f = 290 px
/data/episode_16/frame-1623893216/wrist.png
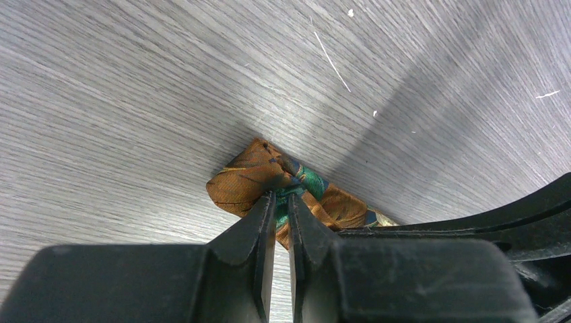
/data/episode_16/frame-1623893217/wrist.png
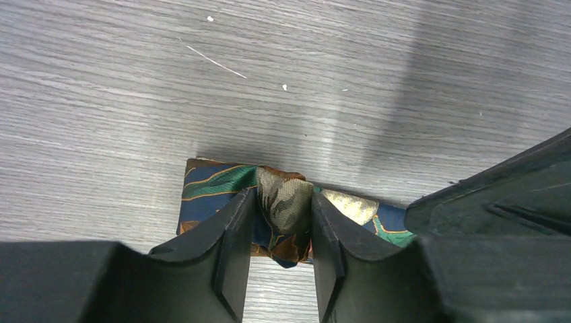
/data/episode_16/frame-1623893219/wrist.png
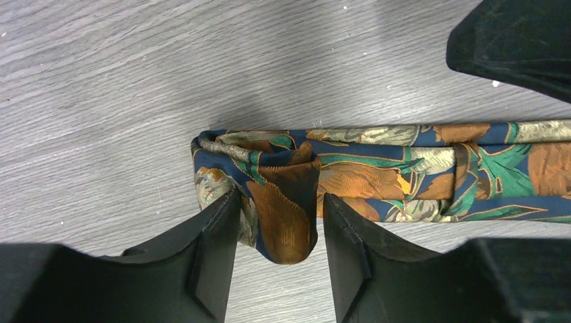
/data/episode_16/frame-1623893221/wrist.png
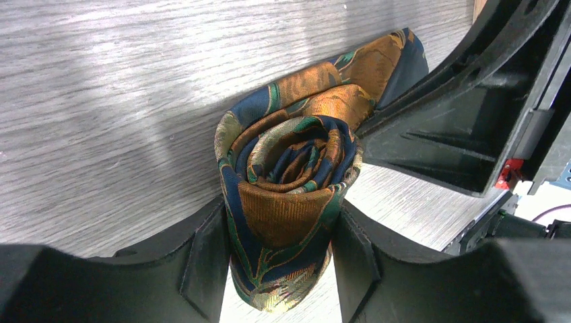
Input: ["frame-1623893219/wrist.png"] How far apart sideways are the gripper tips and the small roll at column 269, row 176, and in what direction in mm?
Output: Left 4 mm
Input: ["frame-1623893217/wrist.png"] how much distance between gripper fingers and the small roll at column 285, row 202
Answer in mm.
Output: Approx. 16 mm
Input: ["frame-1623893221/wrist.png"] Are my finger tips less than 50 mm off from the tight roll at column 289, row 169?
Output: Yes
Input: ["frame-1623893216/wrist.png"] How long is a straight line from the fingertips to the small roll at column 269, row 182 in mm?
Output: Approx. 17 mm
